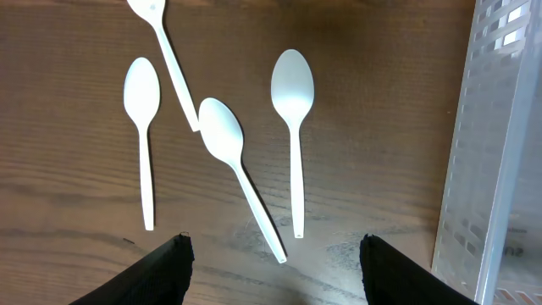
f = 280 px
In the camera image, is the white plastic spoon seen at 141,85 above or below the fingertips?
In the camera image, the white plastic spoon seen at 141,85 is above the fingertips.
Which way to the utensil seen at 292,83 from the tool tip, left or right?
Right, I think.
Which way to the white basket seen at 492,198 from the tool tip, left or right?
Right, I think.
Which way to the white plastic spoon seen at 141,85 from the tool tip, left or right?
Left, I think.
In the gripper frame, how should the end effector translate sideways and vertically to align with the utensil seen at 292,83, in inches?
Move the gripper 0.7 in to the right and 0.8 in up.
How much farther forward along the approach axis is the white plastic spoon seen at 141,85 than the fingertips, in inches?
7.5 in ahead.
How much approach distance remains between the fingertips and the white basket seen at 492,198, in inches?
2.2 in in the pointing direction.
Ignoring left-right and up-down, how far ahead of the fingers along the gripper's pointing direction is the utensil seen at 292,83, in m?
The utensil seen at 292,83 is 0.172 m ahead.
